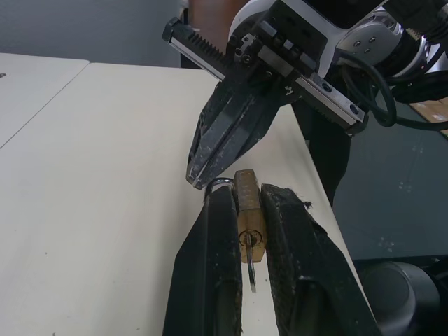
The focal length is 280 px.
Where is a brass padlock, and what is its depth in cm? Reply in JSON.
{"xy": [249, 216], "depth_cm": 8.8}
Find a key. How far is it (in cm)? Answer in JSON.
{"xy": [250, 260], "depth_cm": 8.7}
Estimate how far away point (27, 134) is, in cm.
34.5
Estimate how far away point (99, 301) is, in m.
0.199
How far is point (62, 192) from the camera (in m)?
0.275
